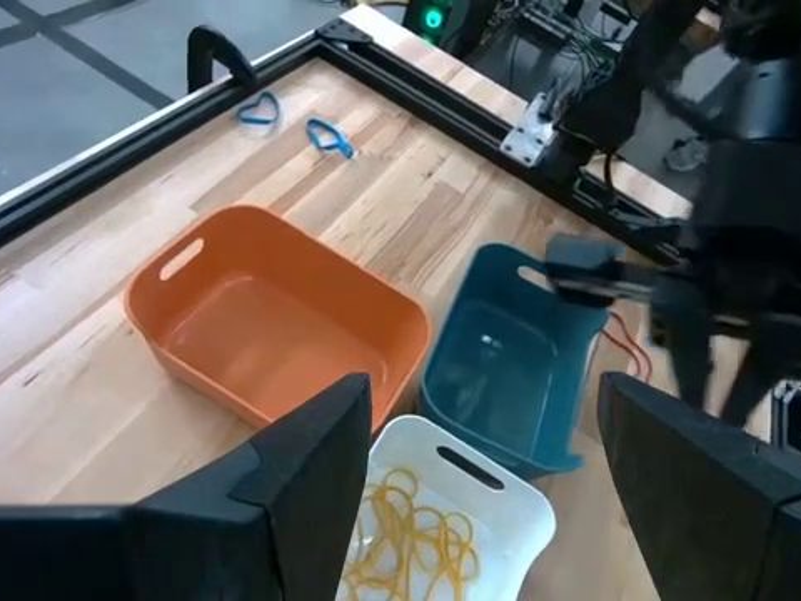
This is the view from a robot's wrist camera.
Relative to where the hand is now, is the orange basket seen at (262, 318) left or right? Looks like left.
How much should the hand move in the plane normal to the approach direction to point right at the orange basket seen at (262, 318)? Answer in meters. Move the gripper 0.172 meters left and 0.120 meters down.
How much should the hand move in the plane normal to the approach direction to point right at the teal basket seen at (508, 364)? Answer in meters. To line the gripper up with the teal basket seen at (508, 364) in its own frame, it should move 0.055 meters right and 0.188 meters down.
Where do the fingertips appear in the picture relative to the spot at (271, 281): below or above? The fingertips appear below the spot at (271, 281) in the picture.
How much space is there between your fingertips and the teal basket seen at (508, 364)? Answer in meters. About 0.443 meters straight-line.
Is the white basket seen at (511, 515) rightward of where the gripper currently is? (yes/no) Yes
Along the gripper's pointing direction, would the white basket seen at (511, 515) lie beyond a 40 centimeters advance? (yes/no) No
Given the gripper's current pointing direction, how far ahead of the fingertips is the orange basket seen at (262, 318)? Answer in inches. 13.9 inches forward.
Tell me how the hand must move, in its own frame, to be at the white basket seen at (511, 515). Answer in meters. The TCP reaches the white basket seen at (511, 515) after a tool-frame translation of 0.042 meters right, 0.236 meters down and 0.236 meters forward.
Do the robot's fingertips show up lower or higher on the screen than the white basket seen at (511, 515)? The robot's fingertips are higher in the 2D image.
